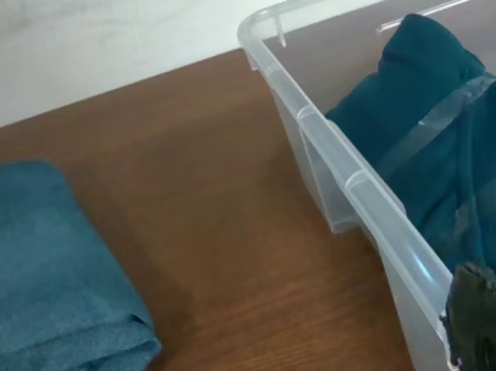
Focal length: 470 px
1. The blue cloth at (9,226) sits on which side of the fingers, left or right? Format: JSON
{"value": "left"}
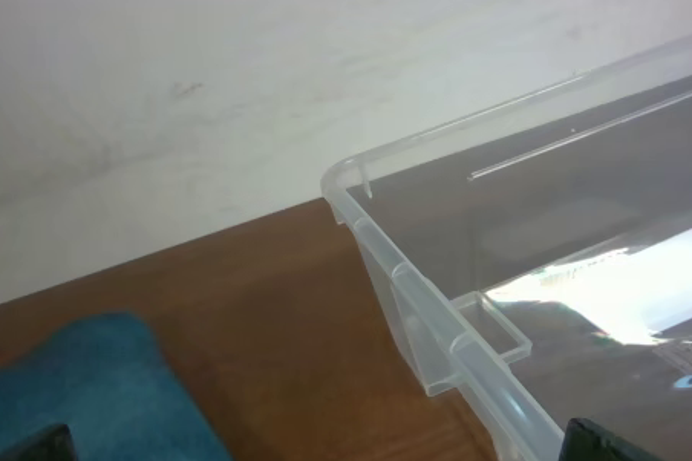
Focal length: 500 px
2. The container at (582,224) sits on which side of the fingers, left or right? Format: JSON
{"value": "right"}
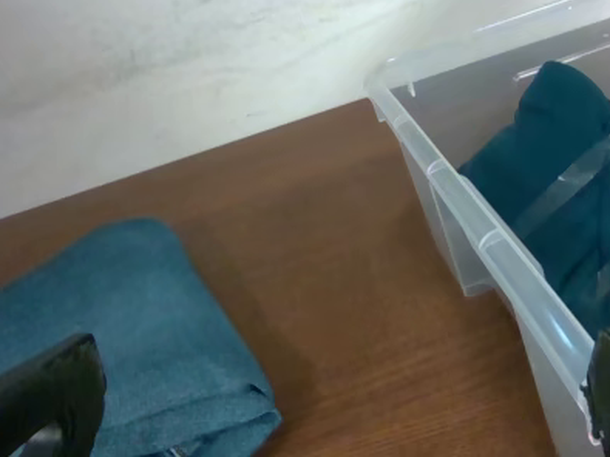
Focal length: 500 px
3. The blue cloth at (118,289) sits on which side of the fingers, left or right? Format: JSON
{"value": "left"}
